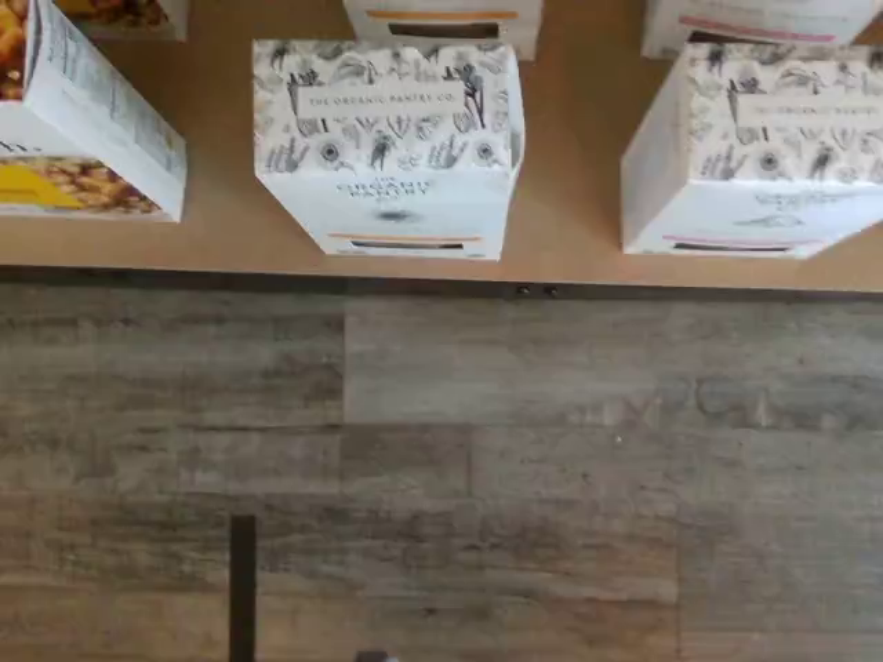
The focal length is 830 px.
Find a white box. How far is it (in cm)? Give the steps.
Pixel: (391, 148)
Edge pixels: (255, 147), (521, 152)
Apparent size = sqrt((521 - 255)^2 + (152 - 147)^2) = 266 px
Actual size: about 12.3 cm
Depth = focal length * actual size / apparent size = 830 * 12.3 / 266 = 38.4 cm
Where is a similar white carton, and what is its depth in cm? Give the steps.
Pixel: (479, 28)
Edge pixels: (355, 30), (538, 30)
Apparent size = 538 - 355 = 183 px
Actual size: about 11.8 cm
Depth = focal length * actual size / apparent size = 830 * 11.8 / 183 = 53.5 cm
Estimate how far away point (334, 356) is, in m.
0.630
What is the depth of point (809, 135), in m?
0.378
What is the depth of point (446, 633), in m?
0.605
